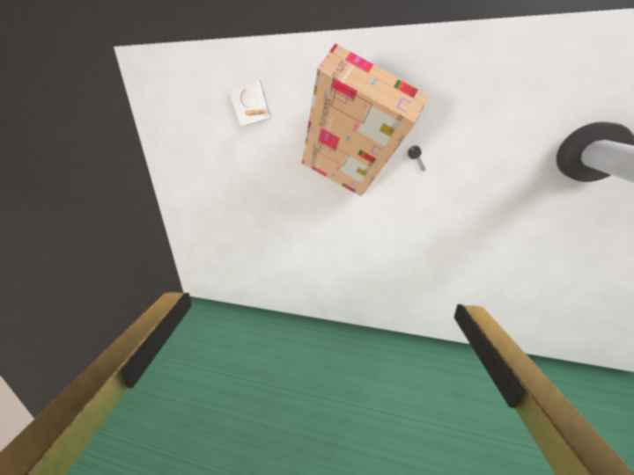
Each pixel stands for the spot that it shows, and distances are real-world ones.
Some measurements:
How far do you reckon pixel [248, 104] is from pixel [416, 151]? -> 335 millimetres
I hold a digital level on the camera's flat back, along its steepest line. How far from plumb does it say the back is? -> 60°
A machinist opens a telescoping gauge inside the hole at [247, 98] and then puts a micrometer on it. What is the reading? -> 33 millimetres
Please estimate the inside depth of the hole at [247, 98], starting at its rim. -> 5 millimetres
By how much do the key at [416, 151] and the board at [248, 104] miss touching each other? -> 271 millimetres
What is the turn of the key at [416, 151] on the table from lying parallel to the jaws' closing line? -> 54°
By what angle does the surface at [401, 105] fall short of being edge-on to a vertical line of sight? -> 43°
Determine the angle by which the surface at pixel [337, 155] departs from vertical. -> 47°
